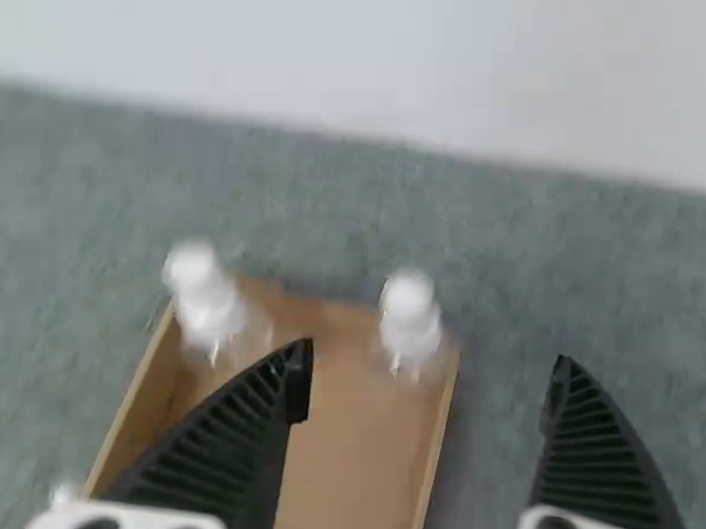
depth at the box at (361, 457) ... 32.1 cm
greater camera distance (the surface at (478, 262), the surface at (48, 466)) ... the surface at (478, 262)
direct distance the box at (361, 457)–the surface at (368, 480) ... 1.4 cm
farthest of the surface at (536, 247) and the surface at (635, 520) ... the surface at (536, 247)
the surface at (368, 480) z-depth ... 31.5 cm
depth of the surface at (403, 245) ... 38.3 cm
